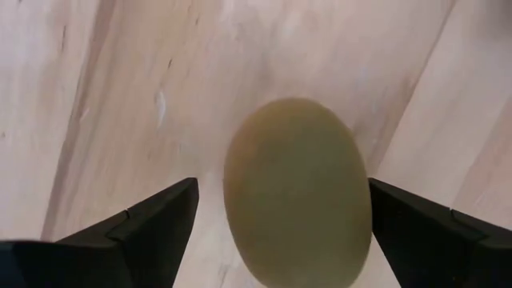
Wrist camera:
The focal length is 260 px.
Lateral offset, tool tip to the olive-green oval fruit at 296,192 (mm)? Reply in plain English.
=> 2mm to the right to line up with the olive-green oval fruit at 296,192.
Looking at this photo, what's the depth of the olive-green oval fruit at 296,192 (mm)? Reply in plain English.
=> Depth: 82mm.
